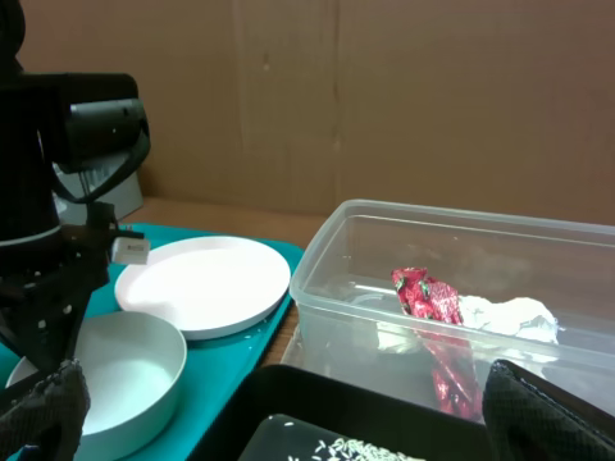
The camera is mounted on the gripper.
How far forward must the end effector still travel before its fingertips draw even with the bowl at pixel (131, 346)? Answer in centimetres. About 19.9 centimetres
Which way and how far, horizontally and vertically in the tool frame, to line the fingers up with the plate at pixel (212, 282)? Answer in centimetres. 8.3 centimetres left and 17.9 centimetres down
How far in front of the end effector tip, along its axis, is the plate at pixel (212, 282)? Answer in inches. About 13.0 inches
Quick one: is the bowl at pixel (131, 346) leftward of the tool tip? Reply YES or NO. YES
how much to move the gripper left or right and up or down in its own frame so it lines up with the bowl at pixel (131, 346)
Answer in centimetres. 12.8 centimetres left and 16.0 centimetres down
